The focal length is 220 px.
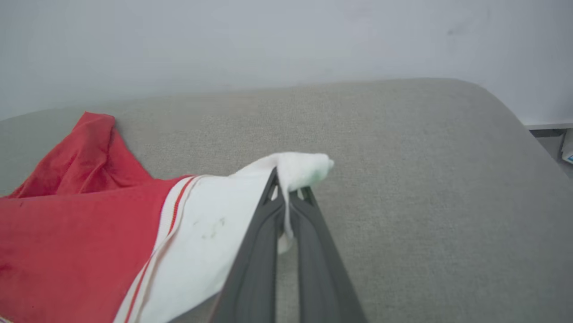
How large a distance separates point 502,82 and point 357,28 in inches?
16.39

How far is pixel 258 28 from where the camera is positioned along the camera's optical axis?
0.462 m

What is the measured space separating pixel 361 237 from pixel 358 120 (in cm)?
17.3

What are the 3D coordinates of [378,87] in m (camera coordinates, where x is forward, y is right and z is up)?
(0.376, 0.160, 0.124)

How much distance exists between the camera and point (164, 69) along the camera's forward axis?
0.539m

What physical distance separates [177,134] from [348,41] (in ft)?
1.315

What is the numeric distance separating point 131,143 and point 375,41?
514 millimetres

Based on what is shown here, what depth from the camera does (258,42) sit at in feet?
1.590

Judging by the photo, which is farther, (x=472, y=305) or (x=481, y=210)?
(x=481, y=210)

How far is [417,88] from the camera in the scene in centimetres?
36.6

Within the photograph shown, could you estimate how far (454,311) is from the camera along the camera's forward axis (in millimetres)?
174

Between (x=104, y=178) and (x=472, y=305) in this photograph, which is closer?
(x=472, y=305)

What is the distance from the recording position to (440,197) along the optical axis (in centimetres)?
23.4

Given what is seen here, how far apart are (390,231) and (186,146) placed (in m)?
0.281

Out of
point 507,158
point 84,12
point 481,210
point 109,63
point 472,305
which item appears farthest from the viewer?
point 109,63

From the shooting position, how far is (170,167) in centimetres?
29.1

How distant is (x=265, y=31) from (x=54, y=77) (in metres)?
0.591

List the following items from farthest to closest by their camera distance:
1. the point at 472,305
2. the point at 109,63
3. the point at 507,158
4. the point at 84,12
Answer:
the point at 109,63 > the point at 84,12 > the point at 507,158 > the point at 472,305

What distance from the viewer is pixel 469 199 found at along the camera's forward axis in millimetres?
229

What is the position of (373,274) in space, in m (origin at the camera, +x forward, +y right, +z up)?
(0.195, 0.080, -0.105)

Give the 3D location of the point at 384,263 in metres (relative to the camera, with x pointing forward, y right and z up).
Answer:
(0.200, 0.092, -0.097)

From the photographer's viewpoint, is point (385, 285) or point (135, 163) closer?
point (385, 285)

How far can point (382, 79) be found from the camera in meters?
0.542
